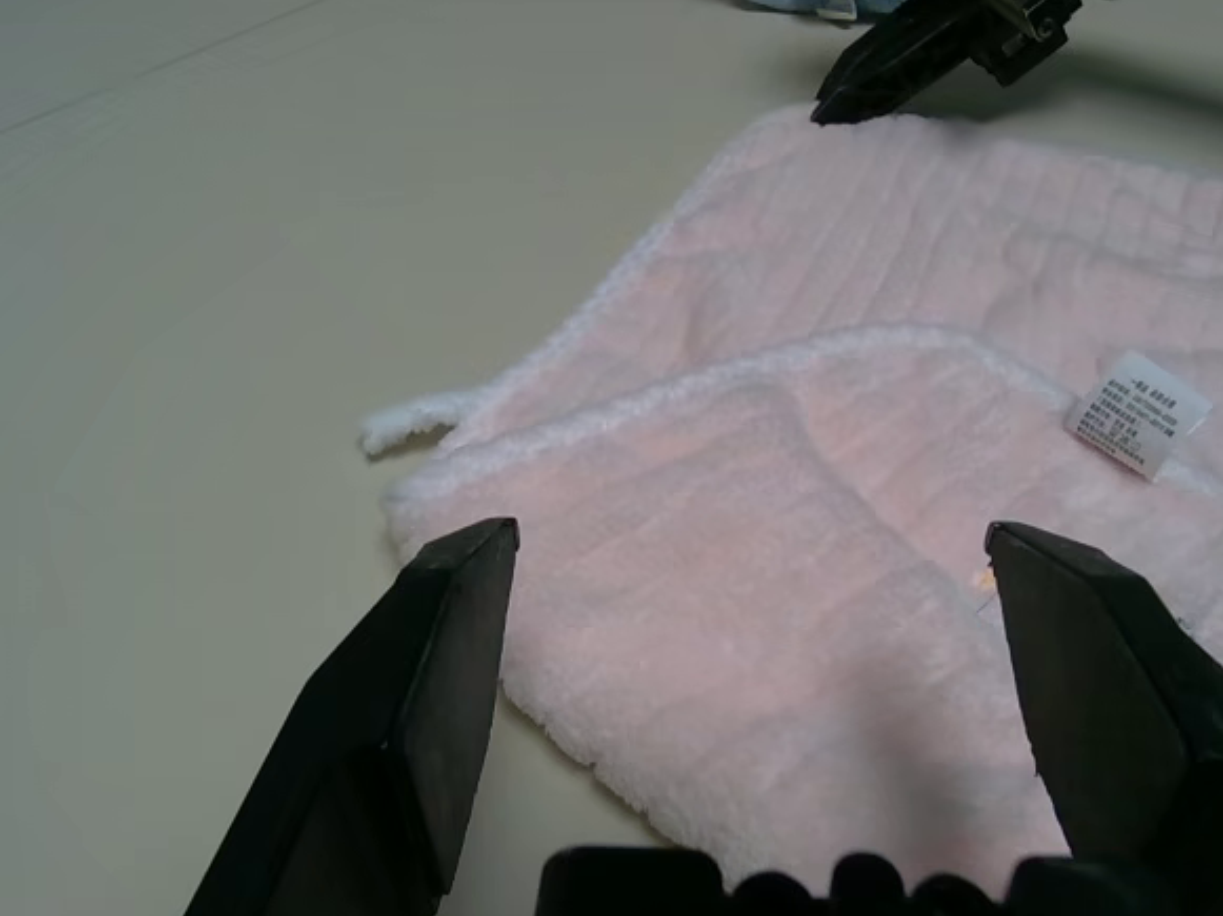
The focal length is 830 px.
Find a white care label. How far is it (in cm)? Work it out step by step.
Position in the image: (1137, 411)
Edges: (1106, 453), (1170, 372)
Apparent size = √((1170 − 1106)² + (453 − 372)²) = 103 px
Physical size ≈ 2.7 cm
Distance from the camera = focal length × physical size / apparent size = 830 × 2.7 / 103 = 21.8 cm
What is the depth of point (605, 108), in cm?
37.4
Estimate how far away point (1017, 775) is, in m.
0.17
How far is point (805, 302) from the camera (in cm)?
28.0
